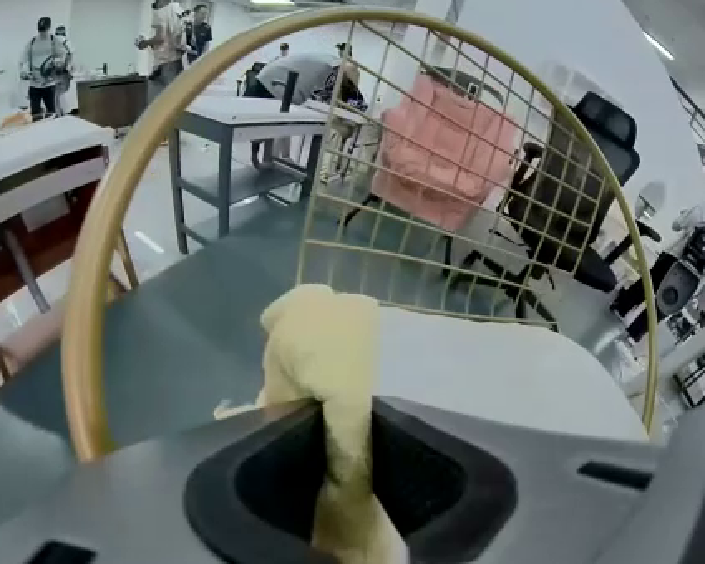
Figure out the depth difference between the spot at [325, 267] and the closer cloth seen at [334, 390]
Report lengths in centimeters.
94.8
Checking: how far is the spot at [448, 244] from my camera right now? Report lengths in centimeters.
117.3
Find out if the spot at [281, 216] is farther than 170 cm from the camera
no
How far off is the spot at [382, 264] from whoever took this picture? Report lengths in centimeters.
116.4
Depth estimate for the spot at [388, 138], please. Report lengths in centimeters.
101.2
